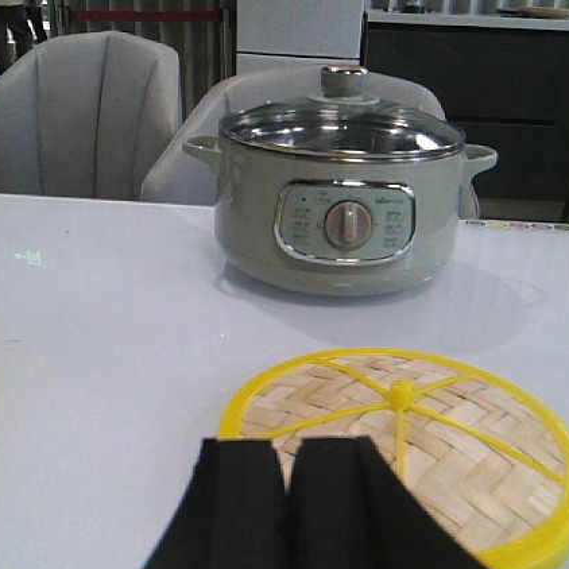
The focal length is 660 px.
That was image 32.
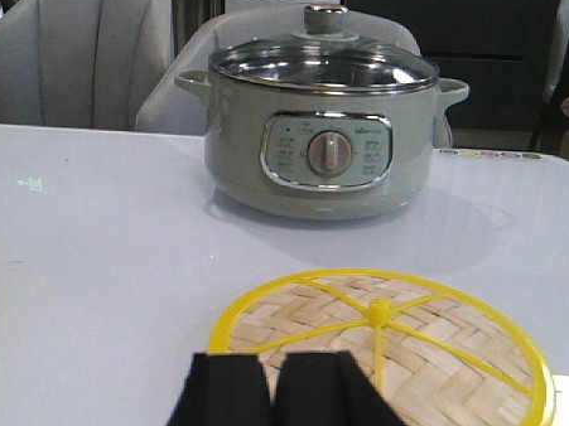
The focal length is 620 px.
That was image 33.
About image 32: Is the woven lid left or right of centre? right
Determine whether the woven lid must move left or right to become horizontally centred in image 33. left
